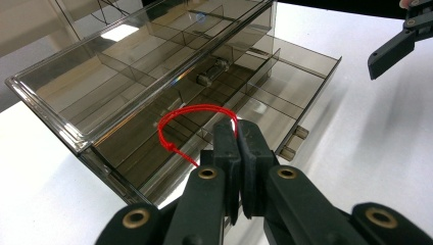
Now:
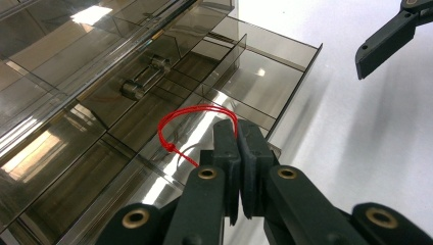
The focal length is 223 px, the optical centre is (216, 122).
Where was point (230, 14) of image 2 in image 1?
[268, 33]
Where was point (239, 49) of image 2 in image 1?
[273, 60]
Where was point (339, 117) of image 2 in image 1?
[355, 117]
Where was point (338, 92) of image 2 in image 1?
[355, 98]
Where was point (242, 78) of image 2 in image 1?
[273, 85]
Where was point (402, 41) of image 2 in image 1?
[405, 51]
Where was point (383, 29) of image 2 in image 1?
[387, 44]
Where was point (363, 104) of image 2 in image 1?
[376, 108]
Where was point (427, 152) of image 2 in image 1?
[431, 146]
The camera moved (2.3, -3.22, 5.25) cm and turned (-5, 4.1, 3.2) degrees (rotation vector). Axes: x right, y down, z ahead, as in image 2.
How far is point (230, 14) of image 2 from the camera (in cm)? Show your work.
In image 1: (268, 33)
Lens distortion: small
Without the rotation = (268, 33) rotated by (5, -4.1, -3.2) degrees = (247, 9)
Shift in x = 247 - 230 = 17 px
Pixels from centre = 247 - 216 = 31 px
Depth = (focal length · move right - pixels from centre · move ahead) / shift = (223 · 2.3 - 31 · 5.25) / 17 = (512.9 - 162.75) / 17 = 350.15 / 17 = 20.6 cm
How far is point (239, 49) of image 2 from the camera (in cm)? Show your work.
In image 1: (273, 60)
Lens distortion: small
Without the rotation = (273, 60) rotated by (5, -4.1, -3.2) degrees = (254, 37)
Shift in x = 254 - 239 = 15 px
Pixels from centre = 254 - 216 = 38 px
Depth = (focal length · move right - pixels from centre · move ahead) / shift = (223 · 2.3 - 38 · 5.25) / 15 = (512.9 - 199.5) / 15 = 313.4 / 15 = 20.9 cm
